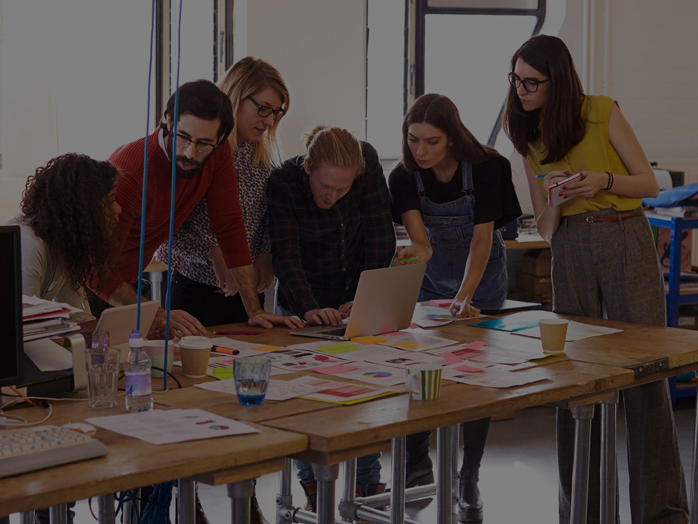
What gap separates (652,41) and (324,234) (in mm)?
3319

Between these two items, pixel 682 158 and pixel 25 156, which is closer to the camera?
pixel 25 156

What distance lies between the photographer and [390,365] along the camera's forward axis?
224cm

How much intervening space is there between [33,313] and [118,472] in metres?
0.63

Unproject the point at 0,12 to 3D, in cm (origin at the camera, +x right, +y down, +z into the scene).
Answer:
(-164, -118, 462)

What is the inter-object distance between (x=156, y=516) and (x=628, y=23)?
4.32m

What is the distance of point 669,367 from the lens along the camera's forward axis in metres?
2.37

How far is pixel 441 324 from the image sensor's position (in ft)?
9.20

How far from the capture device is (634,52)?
5.48 meters

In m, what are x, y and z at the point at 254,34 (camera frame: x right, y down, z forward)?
(-0.48, -1.15, 4.96)

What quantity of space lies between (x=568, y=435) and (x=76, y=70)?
3263mm

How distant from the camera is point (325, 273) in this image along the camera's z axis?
9.75ft

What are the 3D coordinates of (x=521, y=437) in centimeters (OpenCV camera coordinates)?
(75, 76, 431)

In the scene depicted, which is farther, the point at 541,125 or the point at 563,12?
the point at 563,12

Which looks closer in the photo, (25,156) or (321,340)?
(321,340)

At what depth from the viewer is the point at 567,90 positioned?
276 centimetres

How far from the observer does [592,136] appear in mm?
2813

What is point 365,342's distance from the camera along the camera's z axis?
2511 millimetres

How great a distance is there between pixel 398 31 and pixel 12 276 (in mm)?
4133

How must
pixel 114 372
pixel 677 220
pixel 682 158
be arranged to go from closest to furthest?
pixel 114 372 < pixel 677 220 < pixel 682 158

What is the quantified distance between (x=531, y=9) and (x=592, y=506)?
3585mm

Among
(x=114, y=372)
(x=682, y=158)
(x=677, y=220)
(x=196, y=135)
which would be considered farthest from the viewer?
(x=682, y=158)

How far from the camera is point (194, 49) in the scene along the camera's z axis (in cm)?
525
